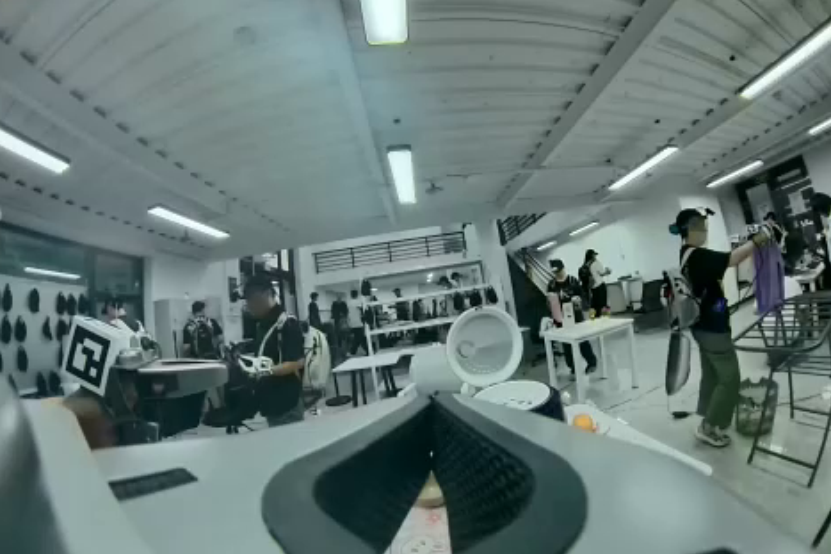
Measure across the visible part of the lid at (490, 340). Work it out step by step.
True size ≈ 26.8 cm
Edge pixels: (457, 374), (513, 319)
Size in the image = √((513 - 457)² + (374 - 319)²) = 78 px
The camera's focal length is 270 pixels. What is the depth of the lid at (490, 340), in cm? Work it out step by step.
Depth = focal length × true size / size in the image = 270 × 26.8 / 78 = 92.8 cm
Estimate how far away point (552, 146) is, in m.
2.734
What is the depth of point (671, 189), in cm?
364.5
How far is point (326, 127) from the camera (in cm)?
209.2
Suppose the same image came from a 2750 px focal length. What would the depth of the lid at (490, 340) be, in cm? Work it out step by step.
Depth = focal length × true size / size in the image = 2750 × 26.8 / 78 = 944.9 cm
